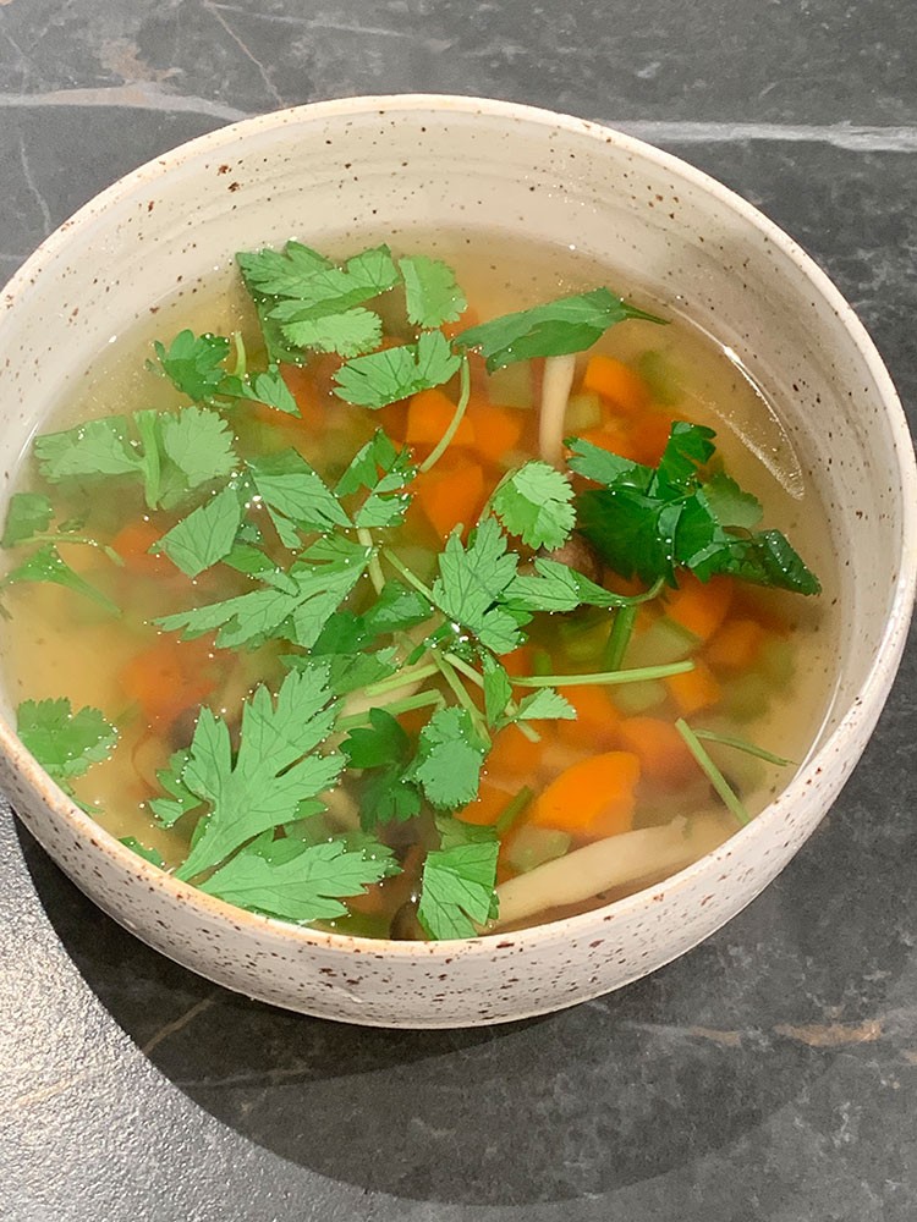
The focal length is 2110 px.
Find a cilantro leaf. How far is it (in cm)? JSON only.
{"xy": [680, 518], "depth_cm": 33.3}
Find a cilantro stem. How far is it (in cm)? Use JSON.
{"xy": [605, 676], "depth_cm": 32.9}
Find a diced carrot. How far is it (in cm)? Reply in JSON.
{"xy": [591, 797], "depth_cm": 32.3}
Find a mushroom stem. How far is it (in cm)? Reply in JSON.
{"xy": [609, 865], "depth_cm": 31.6}
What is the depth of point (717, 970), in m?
0.340
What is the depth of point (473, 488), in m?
0.348
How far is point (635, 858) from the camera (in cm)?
31.7
